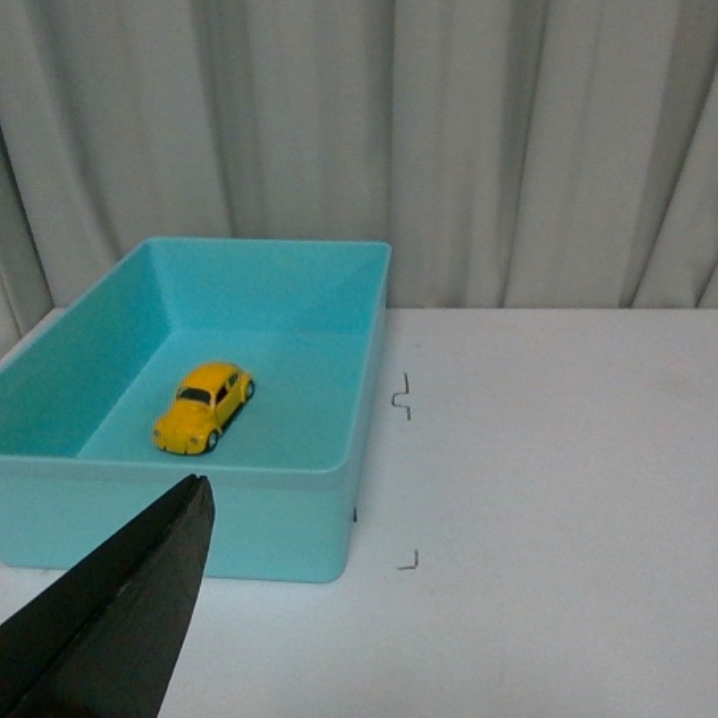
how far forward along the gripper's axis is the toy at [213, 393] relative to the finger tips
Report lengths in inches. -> Around 12.6 inches forward.
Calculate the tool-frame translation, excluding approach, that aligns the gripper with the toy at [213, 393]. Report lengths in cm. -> It's 15.1 centimetres to the left and 20.2 centimetres down in the gripper's frame.
